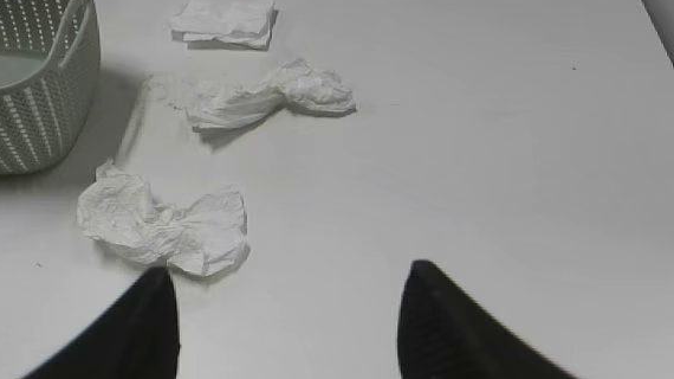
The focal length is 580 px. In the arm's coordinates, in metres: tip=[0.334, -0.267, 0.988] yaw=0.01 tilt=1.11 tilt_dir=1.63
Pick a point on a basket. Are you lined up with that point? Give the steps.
Basket: at (10, 51)
Spot straight below the gripper: below the picture
Offset right in the picture ≈ -0.236 m
Offset up in the picture ≈ 0.329 m
Picture right, in the arm's axes = (cos(yaw), sin(yaw)) = (cos(0.01), sin(0.01)) = (1.000, 0.010)
Picture up, in the arm's axes = (-sin(yaw), cos(yaw)) = (-0.010, 1.000)
Move = offset right × picture right + offset up × picture up = -0.236 × (1.000, 0.010) + 0.329 × (-0.010, 1.000) = (-0.239, 0.327) m
Target = tip + move = (0.334, -0.267) + (-0.239, 0.327) = (0.095, 0.060) m
Length of the move = √((-0.239)² + 0.327²) = 0.405 m
Lined up (within 0.02 m)? 0.405 ≥ 0.02, so no
